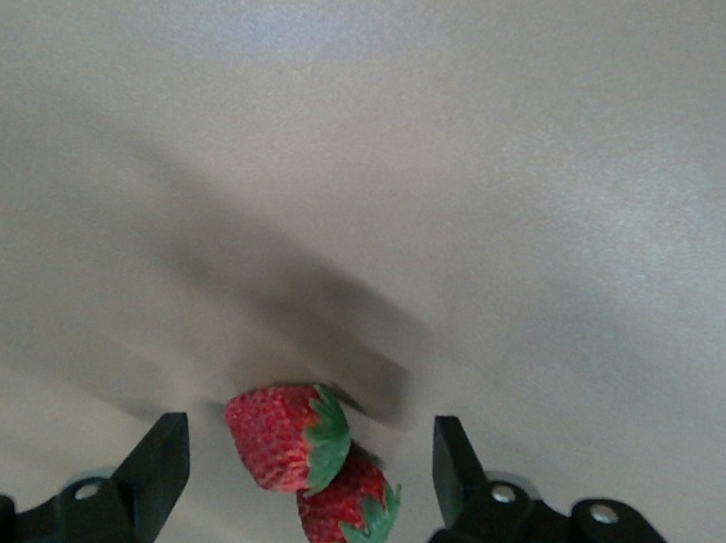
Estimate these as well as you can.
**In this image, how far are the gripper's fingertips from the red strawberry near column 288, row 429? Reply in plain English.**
The distance separating the red strawberry near column 288, row 429 from the fingertips is 27 millimeters.

